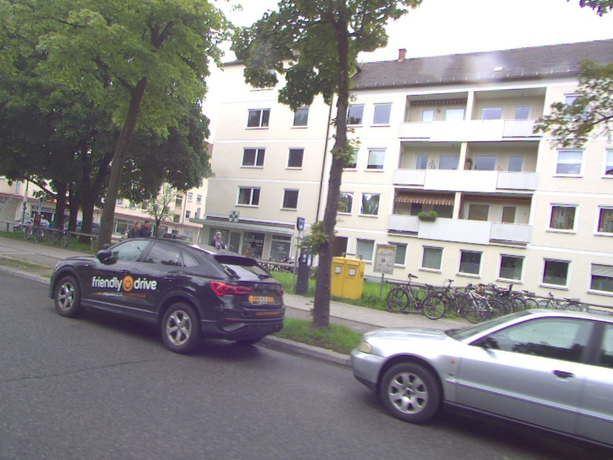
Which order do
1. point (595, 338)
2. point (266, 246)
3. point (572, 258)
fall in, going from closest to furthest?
point (595, 338) → point (572, 258) → point (266, 246)

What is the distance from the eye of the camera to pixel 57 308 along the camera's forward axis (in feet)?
25.0

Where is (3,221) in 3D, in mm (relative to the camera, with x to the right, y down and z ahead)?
(-18557, -481, 26939)

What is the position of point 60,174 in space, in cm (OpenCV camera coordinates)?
(-1189, -258, 2150)

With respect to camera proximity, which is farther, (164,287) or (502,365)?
(164,287)

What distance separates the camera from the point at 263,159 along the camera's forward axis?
39.4 metres

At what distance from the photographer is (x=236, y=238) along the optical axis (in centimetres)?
3507

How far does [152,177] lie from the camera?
92.1ft

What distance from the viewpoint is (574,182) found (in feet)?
82.8

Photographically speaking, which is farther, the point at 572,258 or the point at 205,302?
the point at 572,258

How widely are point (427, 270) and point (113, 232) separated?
20703mm

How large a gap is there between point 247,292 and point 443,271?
923 inches

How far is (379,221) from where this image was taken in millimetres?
29989

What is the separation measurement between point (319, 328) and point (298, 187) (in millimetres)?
25039

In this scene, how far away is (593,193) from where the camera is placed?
24.8 metres

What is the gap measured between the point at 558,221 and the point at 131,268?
82.0 ft

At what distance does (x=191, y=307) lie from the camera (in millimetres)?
6184

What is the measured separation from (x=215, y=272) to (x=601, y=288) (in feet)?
80.9

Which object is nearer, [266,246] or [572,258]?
[572,258]

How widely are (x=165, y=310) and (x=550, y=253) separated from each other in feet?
80.1

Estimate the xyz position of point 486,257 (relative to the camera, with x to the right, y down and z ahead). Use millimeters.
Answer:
(10454, 1587, 26843)

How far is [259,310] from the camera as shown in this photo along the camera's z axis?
20.8 ft

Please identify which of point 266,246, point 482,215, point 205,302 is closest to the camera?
point 205,302
